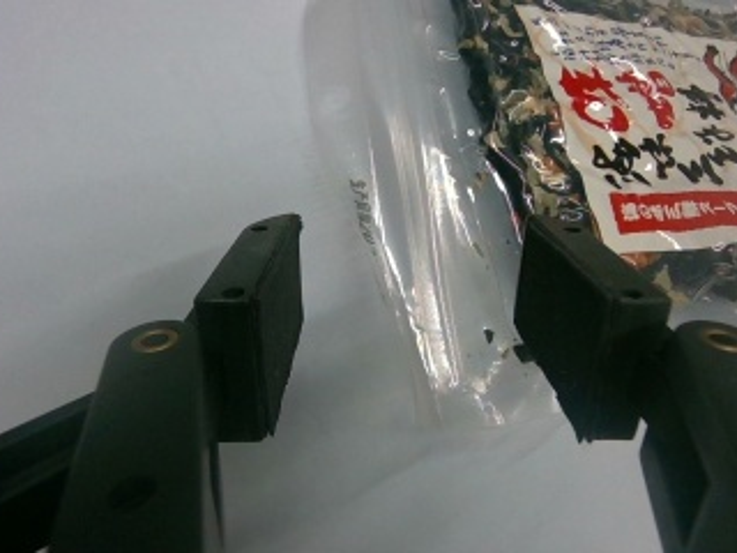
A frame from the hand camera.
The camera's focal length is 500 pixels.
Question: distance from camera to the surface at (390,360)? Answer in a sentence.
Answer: From the viewpoint of this photo, the surface at (390,360) is 12.2 cm away.

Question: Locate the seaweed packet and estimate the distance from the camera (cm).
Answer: (434,231), 13.2 cm

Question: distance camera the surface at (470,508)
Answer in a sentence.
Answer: The camera depth at the surface at (470,508) is 11.4 cm.

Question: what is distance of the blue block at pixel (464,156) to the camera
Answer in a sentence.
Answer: I don't see a blue block.

